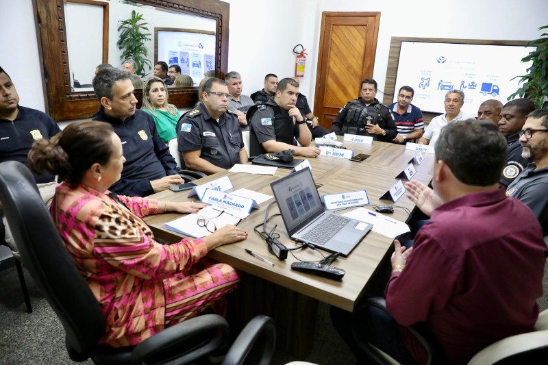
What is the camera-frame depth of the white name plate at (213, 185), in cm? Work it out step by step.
Edge pixels: (188, 196), (231, 181)
True span across the view ≈ 24.9 cm
Span in pixels = √((231 - 188)² + (196 - 181)²) = 46 px
Focal length ≈ 360 px
Distance from the camera = focal length × true span / span in pixels = 360 × 24.9 / 46 = 194.9 cm
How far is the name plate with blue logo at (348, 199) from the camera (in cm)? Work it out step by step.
Edge pixels: (323, 203), (368, 197)
True span across the view ≈ 23.3 cm
Span in pixels = √((368 - 323)² + (203 - 197)²) = 45 px
Distance from the camera = focal length × true span / span in pixels = 360 × 23.3 / 45 = 186.4 cm
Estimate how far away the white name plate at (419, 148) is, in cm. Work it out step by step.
Edge pixels: (405, 145), (434, 150)
True span across the view ≈ 29.0 cm
Span in pixels = √((434 - 405)² + (150 - 145)²) = 29 px
Distance from the camera = focal length × true span / span in pixels = 360 × 29.0 / 29 = 360.0 cm
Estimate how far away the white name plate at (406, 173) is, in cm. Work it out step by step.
Edge pixels: (412, 163), (397, 178)
True span across the view ≈ 14.8 cm
Span in pixels = √((412 - 397)² + (178 - 163)²) = 21 px
Distance from the camera = focal length × true span / span in pixels = 360 × 14.8 / 21 = 253.7 cm
